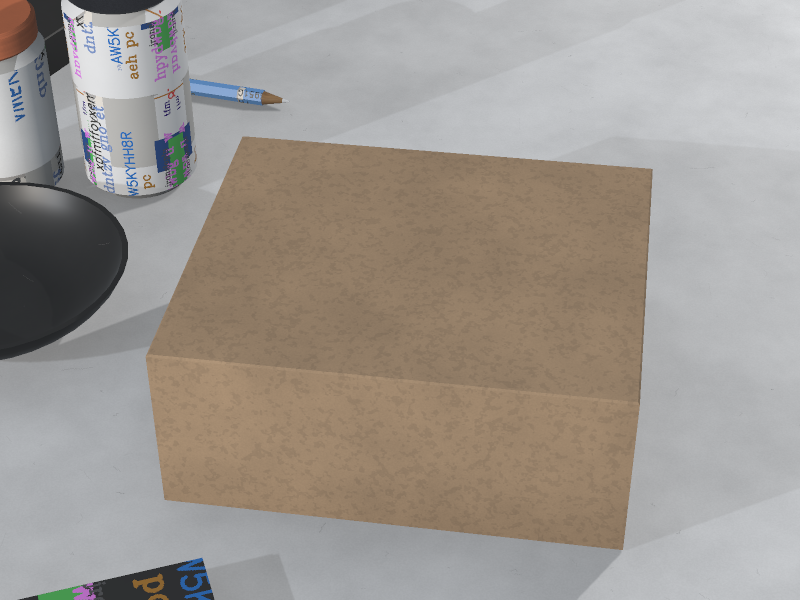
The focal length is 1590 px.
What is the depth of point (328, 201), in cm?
72.7
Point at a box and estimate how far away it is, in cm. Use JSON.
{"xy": [410, 342], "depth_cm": 64.7}
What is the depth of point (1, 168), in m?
0.848
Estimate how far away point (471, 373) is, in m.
0.631
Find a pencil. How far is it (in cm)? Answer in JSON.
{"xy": [233, 93], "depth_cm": 95.3}
